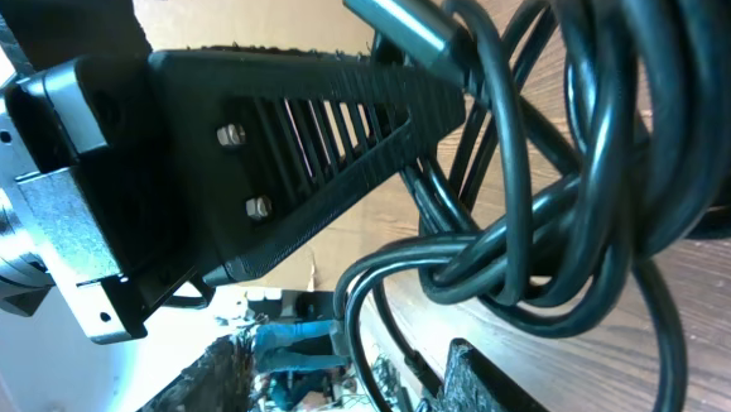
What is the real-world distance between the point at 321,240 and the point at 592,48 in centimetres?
90.9

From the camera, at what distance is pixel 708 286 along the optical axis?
0.931ft

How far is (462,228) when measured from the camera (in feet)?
0.36

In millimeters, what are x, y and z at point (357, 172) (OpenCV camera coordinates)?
(-2, -9, 114)

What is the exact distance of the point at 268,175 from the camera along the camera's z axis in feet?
0.38

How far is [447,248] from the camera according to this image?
0.10 metres

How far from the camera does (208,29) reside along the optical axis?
845 millimetres

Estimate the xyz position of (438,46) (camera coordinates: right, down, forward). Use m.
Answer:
(0.013, -0.028, 0.072)

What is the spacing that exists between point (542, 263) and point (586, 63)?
0.04m

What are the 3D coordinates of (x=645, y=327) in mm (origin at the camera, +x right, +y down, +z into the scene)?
(217, 95, 322)

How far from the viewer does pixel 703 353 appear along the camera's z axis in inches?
11.18

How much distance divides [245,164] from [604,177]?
84 mm

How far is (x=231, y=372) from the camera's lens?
7.7 centimetres

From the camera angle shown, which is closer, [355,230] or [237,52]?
[237,52]

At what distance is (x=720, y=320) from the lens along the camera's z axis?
0.905 feet

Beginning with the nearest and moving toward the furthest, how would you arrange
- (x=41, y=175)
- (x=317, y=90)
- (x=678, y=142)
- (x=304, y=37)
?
1. (x=678, y=142)
2. (x=41, y=175)
3. (x=317, y=90)
4. (x=304, y=37)

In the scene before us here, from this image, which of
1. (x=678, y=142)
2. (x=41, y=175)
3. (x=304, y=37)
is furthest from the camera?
(x=304, y=37)

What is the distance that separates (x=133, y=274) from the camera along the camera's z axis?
98mm

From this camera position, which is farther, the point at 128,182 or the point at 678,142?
the point at 128,182

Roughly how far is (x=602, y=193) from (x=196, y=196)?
0.09m

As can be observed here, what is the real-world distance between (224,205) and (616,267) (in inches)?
3.57
